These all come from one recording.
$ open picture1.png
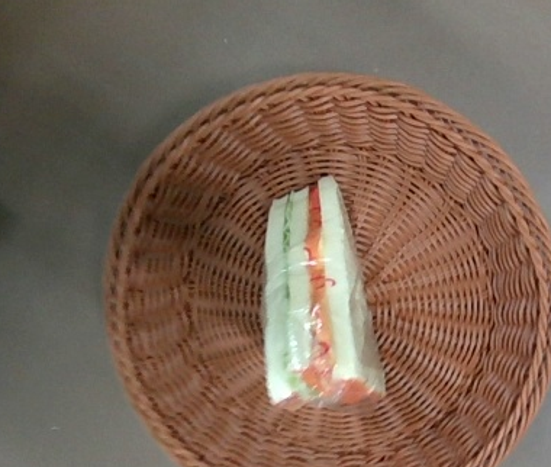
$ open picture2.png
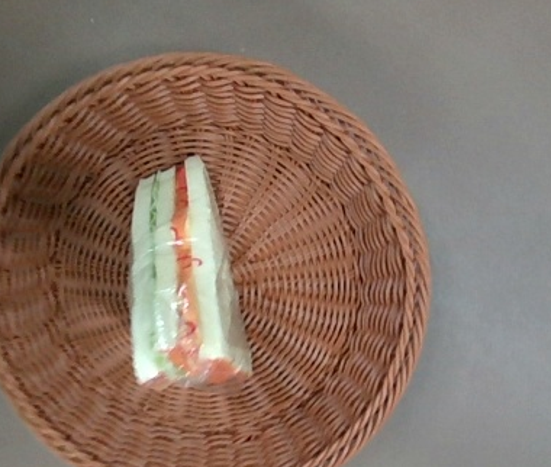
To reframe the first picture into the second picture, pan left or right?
right
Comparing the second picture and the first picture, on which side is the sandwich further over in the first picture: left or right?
right
